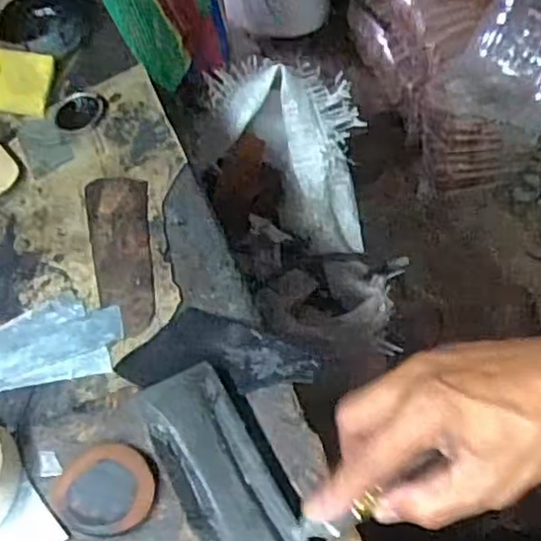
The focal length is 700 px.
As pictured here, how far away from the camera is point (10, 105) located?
0.58 metres

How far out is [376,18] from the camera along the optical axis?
1659 mm

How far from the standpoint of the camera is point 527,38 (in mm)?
1304

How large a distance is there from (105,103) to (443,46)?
1.07m

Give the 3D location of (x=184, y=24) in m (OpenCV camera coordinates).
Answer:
(-0.080, -0.229, 0.657)

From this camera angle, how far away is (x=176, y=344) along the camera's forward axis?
1.462ft

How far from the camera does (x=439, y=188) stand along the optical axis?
4.878ft

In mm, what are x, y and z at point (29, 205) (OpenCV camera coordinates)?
(-186, -50, 539)

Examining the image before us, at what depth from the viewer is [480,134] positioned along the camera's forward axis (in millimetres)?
1363

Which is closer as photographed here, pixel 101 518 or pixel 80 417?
pixel 101 518

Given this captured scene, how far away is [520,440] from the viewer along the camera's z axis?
12.18 inches

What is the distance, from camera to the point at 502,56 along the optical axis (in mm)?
1311

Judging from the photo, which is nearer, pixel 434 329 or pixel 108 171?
pixel 108 171

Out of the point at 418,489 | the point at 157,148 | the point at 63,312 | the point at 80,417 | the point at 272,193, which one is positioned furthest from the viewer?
the point at 272,193

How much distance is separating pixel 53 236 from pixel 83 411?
15.5 centimetres

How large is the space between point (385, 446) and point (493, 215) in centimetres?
126.1

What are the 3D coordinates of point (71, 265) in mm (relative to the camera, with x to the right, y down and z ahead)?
(-144, -4, 503)

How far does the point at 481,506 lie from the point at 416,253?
1203 mm

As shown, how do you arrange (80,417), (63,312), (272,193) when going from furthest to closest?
(272,193) → (63,312) → (80,417)

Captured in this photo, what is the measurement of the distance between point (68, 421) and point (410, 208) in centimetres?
120.0

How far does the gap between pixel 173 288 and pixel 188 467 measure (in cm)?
13.7

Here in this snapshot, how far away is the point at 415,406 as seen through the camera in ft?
1.05

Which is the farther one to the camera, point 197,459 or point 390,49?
point 390,49
